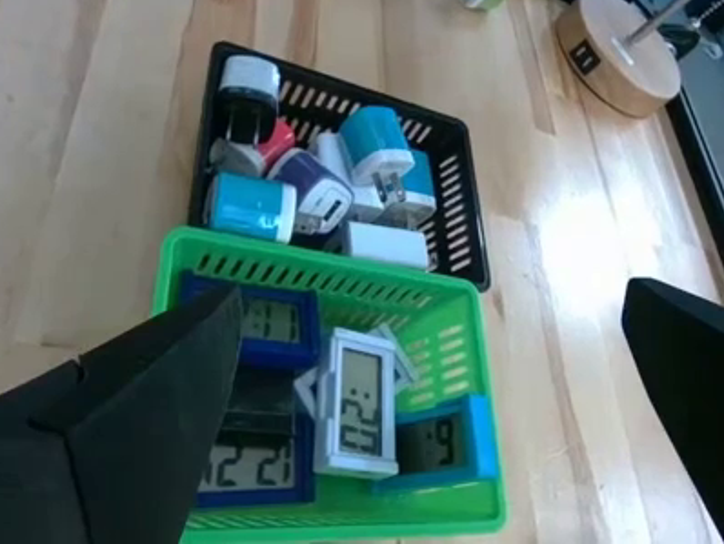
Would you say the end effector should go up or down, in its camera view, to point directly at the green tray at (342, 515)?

down

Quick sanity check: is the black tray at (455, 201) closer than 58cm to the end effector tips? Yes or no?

yes

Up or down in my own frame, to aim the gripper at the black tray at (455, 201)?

down

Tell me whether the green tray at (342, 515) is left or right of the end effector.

left

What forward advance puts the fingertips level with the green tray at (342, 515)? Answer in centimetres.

about 9.5cm

